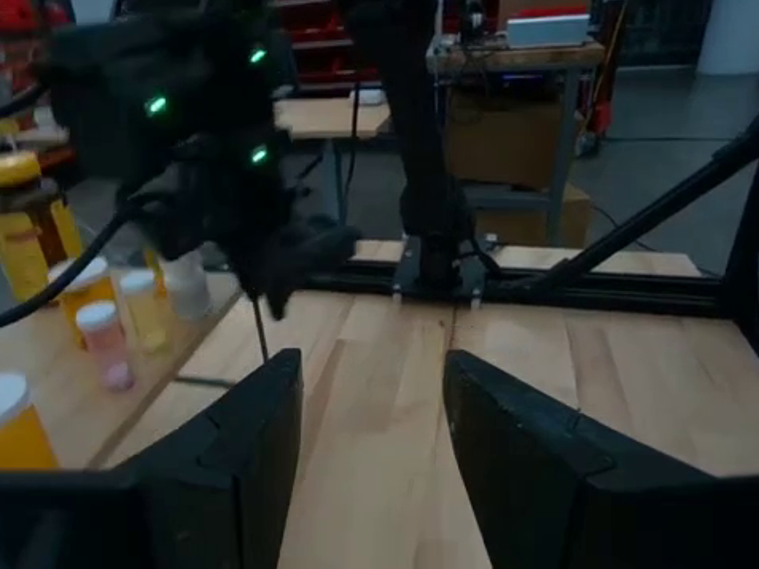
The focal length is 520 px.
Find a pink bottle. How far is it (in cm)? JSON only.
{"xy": [99, 323], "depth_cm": 34.8}
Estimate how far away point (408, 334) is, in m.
0.669
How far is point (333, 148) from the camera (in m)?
2.544
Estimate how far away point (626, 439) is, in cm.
6.8
